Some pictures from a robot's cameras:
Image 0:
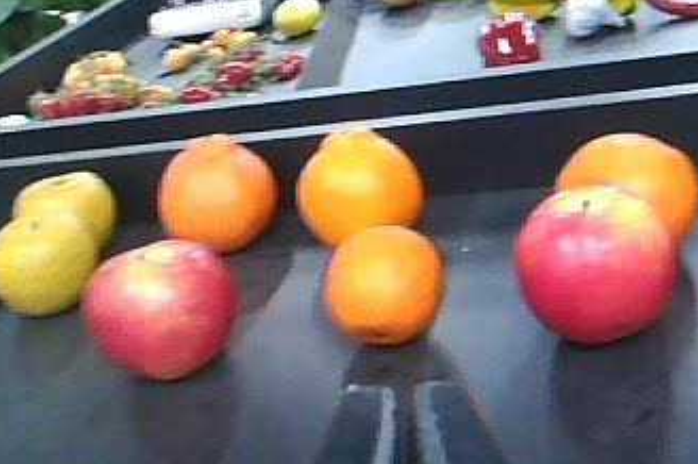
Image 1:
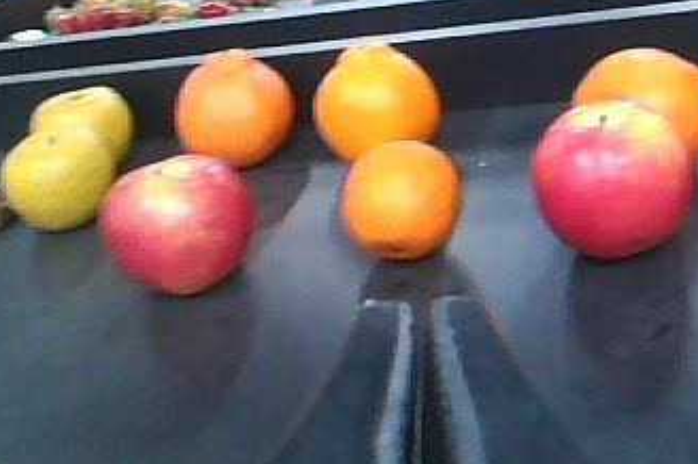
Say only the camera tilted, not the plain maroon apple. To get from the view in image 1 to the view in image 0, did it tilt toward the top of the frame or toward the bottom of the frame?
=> toward the top of the frame
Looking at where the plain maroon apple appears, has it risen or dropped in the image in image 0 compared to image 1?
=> dropped
